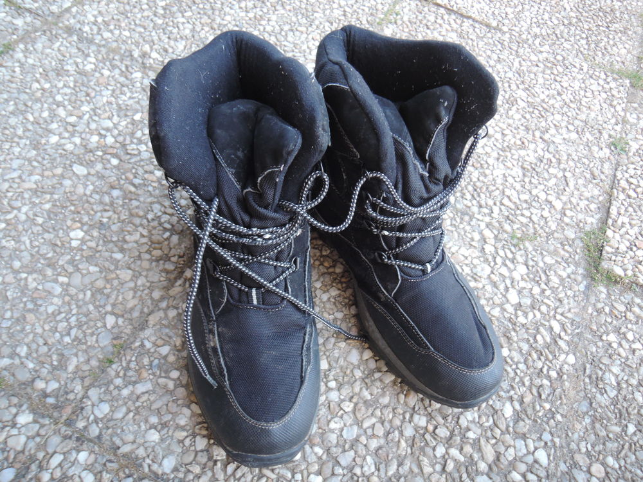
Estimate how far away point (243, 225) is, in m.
0.303
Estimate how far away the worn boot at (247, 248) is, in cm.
36.3
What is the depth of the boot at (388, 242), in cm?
39.5
